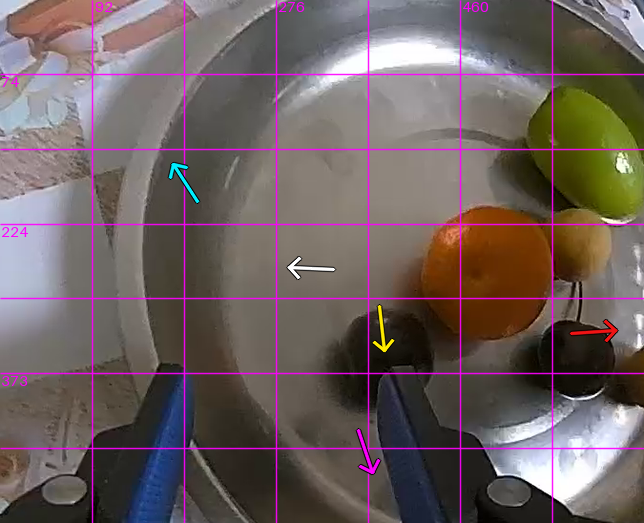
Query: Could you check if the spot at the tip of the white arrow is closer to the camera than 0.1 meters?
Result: No.
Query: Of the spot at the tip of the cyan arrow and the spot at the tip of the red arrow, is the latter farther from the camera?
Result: Yes.
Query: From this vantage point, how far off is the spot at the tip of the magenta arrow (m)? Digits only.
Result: 0.167
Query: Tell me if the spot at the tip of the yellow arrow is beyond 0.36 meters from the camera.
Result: No.
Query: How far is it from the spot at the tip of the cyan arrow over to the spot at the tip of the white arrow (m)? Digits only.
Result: 0.049
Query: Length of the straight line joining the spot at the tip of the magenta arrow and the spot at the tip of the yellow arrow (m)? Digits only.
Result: 0.039
